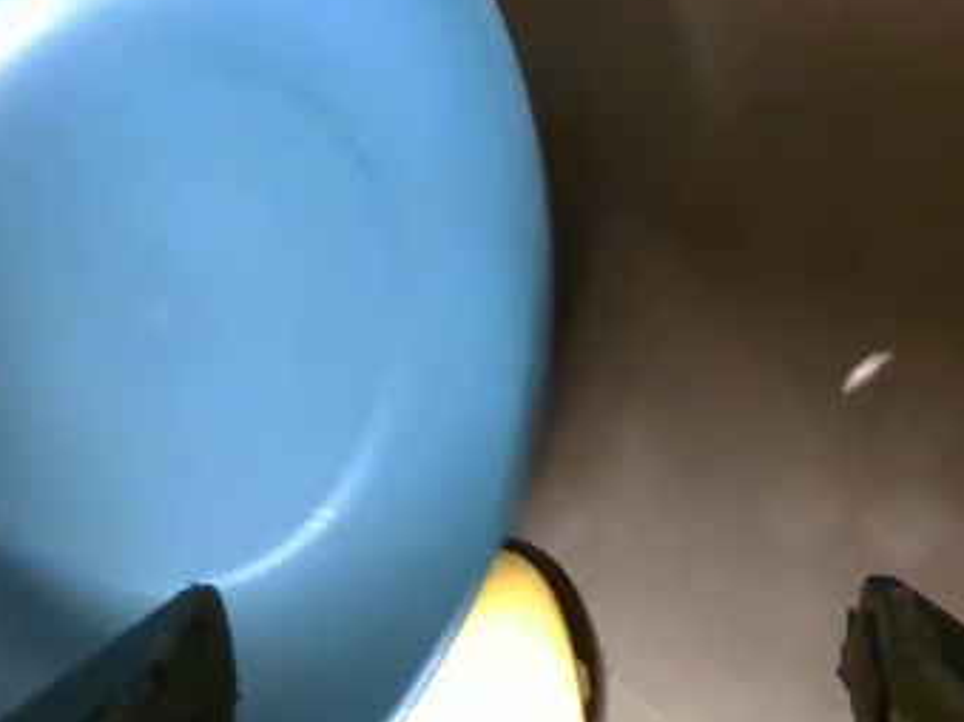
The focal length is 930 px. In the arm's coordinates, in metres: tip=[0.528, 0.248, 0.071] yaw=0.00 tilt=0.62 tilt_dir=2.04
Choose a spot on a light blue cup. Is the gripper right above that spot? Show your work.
Light blue cup: at (86, 331)
Going straight down, the gripper lands at: (650, 566)
Offset right in the picture ≈ -0.124 m
Offset up in the picture ≈ 0.045 m
Picture right, in the arm's axes = (cos(yaw), sin(yaw)) = (cos(0.00), sin(0.00)) = (1.000, 0.000)
Picture up, in the arm's axes = (-sin(yaw), cos(yaw)) = (0.000, 1.000)
Move = offset right × picture right + offset up × picture up = -0.124 × (1.000, 0.000) + 0.045 × (0.000, 1.000) = (-0.124, 0.045) m
Goal = tip + move = (0.528, 0.248) + (-0.124, 0.045) = (0.404, 0.293) m
Length of the move = √((-0.124)² + 0.045²) = 0.132 m
Lined up (within 0.02 m)? 0.132 ≥ 0.02, so no
